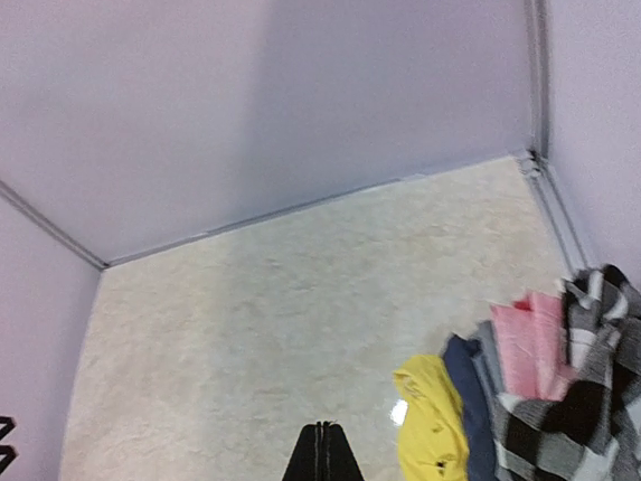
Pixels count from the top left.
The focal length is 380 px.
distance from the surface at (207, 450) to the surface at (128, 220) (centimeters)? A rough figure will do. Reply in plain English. About 59 cm.
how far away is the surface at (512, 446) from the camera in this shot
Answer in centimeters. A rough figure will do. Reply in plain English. The camera is 20 cm from the surface at (512, 446).
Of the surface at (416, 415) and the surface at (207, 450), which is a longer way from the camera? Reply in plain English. The farther one is the surface at (207, 450).
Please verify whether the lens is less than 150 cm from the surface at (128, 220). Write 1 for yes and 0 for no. 1
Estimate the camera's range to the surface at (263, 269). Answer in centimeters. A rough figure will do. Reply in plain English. Its depth is about 76 cm.
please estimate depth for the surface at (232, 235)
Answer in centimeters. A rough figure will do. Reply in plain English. Depth: 85 cm.
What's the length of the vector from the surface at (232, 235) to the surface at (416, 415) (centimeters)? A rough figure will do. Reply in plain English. roughly 59 cm
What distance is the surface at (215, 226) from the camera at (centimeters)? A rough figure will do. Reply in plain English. The depth is 89 cm.
